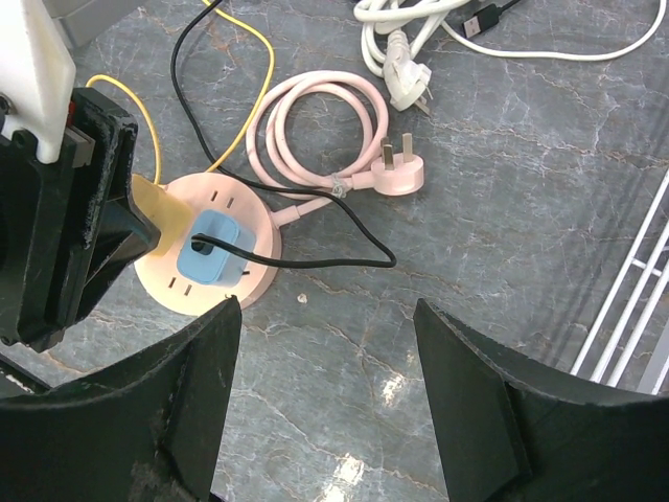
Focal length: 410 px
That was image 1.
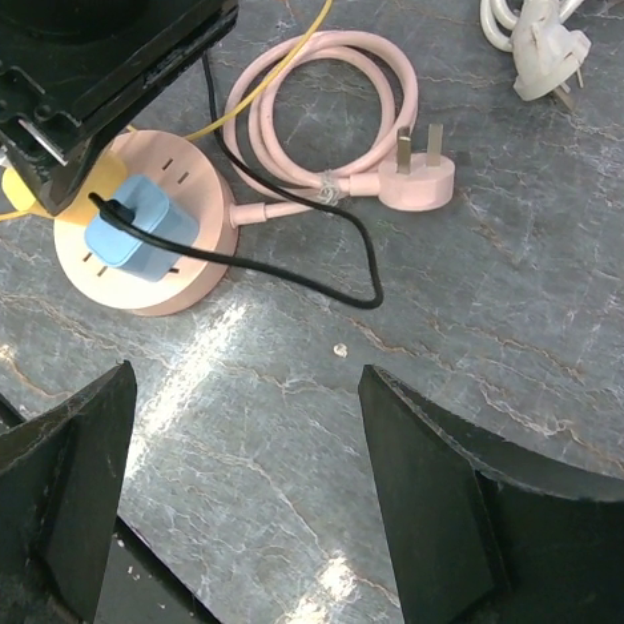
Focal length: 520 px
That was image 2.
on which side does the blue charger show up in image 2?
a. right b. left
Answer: b
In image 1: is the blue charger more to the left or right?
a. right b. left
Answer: b
